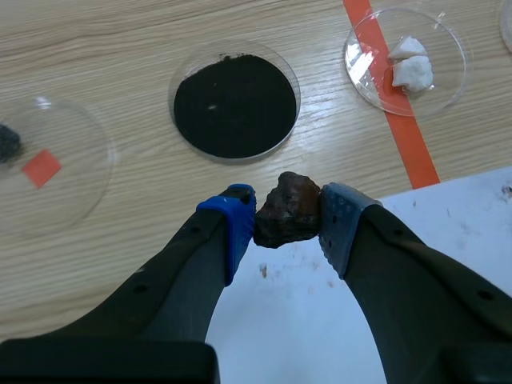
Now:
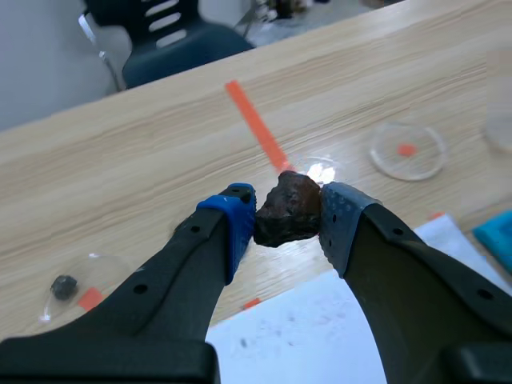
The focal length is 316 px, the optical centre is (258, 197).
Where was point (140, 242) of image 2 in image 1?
[124, 93]
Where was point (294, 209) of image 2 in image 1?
moved
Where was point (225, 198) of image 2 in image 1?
on the gripper
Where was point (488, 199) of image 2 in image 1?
out of view
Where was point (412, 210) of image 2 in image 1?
out of view
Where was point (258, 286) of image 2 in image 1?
hidden
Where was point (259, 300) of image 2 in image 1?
hidden
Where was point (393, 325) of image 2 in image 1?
on the gripper
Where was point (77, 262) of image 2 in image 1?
[22, 106]
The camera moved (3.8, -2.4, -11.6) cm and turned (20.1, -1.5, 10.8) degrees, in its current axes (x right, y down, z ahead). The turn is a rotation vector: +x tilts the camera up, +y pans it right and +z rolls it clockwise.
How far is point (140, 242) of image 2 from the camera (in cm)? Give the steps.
Same point in image 1: (124, 93)
Lens distortion: small
With the camera's turn undone = (124, 93) rotated by (-20.1, 1.5, -10.8) degrees = (132, 232)
Shift in y = 232 - 242 = -10 px
Pixels from centre = 232 - 197 = 35 px
Depth = (focal length * move down - pixels from centre * move ahead) / shift = (316 * (-2.4) - 35 * (-11.6)) / (-10) = (-758.4 - (-406)) / (-10) = -352.4 / (-10) = 35.2 cm
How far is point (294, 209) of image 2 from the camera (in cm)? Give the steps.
Same point in image 1: it moved, so can't triangulate
Estimated depth: about 13.4 cm
